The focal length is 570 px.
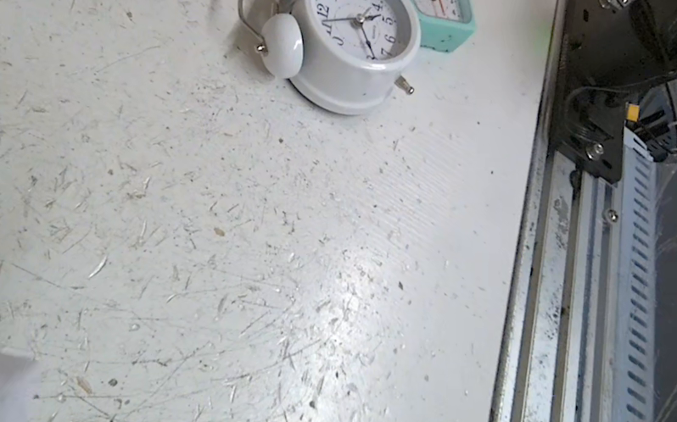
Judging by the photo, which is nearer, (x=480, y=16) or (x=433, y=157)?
(x=433, y=157)

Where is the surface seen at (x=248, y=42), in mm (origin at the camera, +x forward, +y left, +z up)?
(347, 57, 100)

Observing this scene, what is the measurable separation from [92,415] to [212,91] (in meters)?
0.169

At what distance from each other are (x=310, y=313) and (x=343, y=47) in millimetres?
148

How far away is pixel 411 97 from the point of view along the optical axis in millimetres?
401

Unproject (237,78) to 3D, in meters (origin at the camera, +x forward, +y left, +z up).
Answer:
(0.335, 0.062, 0.076)

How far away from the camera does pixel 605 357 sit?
40.7cm

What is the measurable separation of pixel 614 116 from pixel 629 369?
0.195m

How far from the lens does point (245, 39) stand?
34.7 cm

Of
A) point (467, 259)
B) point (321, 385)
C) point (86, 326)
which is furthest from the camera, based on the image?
point (467, 259)

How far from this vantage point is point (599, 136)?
0.469 m

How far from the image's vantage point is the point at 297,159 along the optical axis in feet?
1.114

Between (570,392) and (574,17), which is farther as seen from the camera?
(574,17)

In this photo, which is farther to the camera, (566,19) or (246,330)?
(566,19)

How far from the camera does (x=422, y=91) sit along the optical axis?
1.339 feet

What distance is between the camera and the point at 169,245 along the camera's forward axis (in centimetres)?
28.7

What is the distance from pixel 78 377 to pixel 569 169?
0.376m

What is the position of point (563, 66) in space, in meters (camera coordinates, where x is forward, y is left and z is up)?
(0.487, -0.192, 0.118)

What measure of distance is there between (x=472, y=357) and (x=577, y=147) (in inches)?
7.72

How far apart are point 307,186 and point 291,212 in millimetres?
20

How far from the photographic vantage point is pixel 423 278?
0.359 m

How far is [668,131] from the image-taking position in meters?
0.535

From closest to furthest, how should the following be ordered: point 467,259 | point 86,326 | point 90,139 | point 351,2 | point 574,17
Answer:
1. point 86,326
2. point 90,139
3. point 351,2
4. point 467,259
5. point 574,17
